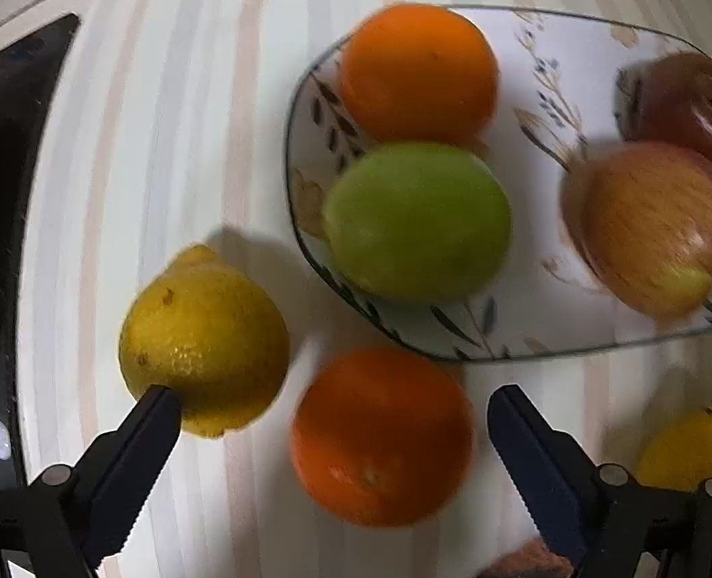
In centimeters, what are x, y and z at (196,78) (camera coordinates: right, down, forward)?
(-8.6, -11.4, 19.1)

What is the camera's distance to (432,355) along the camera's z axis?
0.456ft

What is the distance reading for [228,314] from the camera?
0.375 feet

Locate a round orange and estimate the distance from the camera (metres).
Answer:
(381, 436), 0.115 metres

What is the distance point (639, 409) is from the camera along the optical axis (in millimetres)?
156

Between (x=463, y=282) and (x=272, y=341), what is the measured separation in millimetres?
61

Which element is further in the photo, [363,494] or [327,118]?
[327,118]

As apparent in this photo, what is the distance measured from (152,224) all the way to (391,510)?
164mm

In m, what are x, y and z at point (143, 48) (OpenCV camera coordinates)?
(-0.129, -0.147, 0.198)

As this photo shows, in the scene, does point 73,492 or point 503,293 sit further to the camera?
point 503,293

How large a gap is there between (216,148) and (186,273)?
0.092 metres

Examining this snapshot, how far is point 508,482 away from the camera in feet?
0.518

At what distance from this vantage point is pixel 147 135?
0.620 ft

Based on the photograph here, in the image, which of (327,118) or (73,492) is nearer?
(73,492)

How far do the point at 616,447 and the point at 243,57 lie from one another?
271 mm

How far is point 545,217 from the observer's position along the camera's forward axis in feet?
0.535

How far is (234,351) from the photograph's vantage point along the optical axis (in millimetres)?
113

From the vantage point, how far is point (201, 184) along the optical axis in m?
0.183
